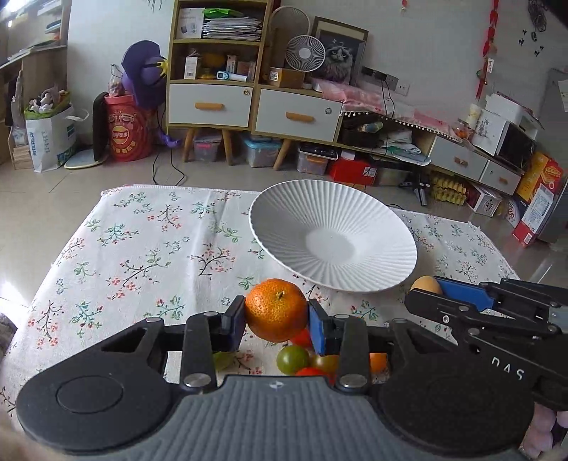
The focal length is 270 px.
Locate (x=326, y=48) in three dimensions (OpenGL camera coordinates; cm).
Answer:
(24.5, 93.5, -100.8)

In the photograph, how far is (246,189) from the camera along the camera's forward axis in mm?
1048

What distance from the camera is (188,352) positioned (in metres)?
0.073

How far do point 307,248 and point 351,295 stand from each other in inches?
3.03

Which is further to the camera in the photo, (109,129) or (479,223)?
(479,223)

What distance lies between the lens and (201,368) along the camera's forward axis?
65 millimetres

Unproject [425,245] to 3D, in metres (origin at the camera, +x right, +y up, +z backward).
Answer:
(0.240, -0.005, -0.378)

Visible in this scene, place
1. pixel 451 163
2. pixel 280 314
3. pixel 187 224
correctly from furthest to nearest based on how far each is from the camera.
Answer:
pixel 451 163, pixel 187 224, pixel 280 314

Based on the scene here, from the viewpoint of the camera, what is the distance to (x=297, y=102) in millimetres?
975

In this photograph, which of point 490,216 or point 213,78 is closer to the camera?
point 213,78

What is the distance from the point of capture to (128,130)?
3.295 feet

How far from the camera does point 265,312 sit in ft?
0.421

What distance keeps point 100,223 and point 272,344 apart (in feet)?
0.880

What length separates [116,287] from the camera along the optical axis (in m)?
0.232

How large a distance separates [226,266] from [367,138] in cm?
105.0

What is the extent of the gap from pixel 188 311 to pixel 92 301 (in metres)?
0.103

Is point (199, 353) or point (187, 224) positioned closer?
point (199, 353)

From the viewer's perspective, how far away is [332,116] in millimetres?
1022

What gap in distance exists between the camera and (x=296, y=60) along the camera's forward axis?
3.130ft

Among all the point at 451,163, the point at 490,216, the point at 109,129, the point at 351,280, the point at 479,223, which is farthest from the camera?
the point at 490,216

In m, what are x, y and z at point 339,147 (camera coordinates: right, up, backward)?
(0.298, 0.448, -1.165)

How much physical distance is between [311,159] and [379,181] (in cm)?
38.2

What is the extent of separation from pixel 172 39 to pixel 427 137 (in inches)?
49.41
